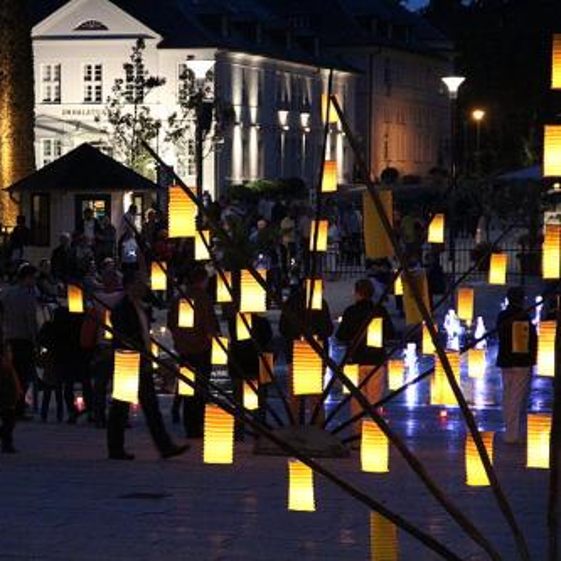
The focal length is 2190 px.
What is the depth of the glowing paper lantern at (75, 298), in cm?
2076.6
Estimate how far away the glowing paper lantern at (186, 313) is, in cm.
2037.5
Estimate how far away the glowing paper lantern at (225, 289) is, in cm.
2065.6
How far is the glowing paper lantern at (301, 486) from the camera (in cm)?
1334.4
